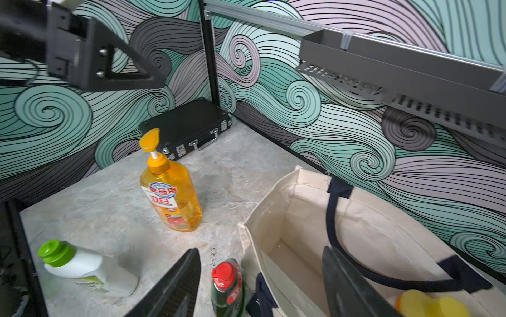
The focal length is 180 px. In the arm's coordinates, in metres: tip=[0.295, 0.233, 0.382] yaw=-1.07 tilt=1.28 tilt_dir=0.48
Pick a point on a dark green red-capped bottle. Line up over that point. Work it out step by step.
Dark green red-capped bottle: pixel (226, 285)
Where the gripper would land: below the image
Gap right in the image ≈ -0.029 m
Gap up in the image ≈ 0.030 m
Image right, in the arm's axes = (cos(yaw), sin(yaw)) = (cos(-1.07), sin(-1.07)) = (0.480, -0.877)
Image up, in the arm's axes = (-sin(yaw), cos(yaw)) = (0.877, 0.480)
Move = gap right × image right + gap up × image up = -0.029 × (0.480, -0.877) + 0.030 × (0.877, 0.480) = (0.012, 0.040) m
Goal = tip + move = (0.295, 0.233) + (0.012, 0.040) = (0.307, 0.273) m
Length of the move = √(0.012² + 0.040²) = 0.042 m
Lined up to begin with (within 0.02 m)? 0.042 ≥ 0.02, so no
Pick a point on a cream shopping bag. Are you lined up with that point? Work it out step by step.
Cream shopping bag: pixel (299, 217)
Where the gripper would land: below the image
Gap right in the image ≈ 0.102 m
Gap up in the image ≈ 0.157 m
Image right, in the arm's axes = (cos(yaw), sin(yaw)) = (cos(-1.07), sin(-1.07)) = (0.480, -0.877)
Image up, in the arm's axes = (-sin(yaw), cos(yaw)) = (0.877, 0.480)
Move = gap right × image right + gap up × image up = 0.102 × (0.480, -0.877) + 0.157 × (0.877, 0.480) = (0.187, -0.014) m
Goal = tip + move = (0.295, 0.233) + (0.187, -0.014) = (0.482, 0.219) m
Length of the move = √(0.187² + (-0.014)²) = 0.188 m
Lined up (within 0.02 m)? 0.188 ≥ 0.02, so no
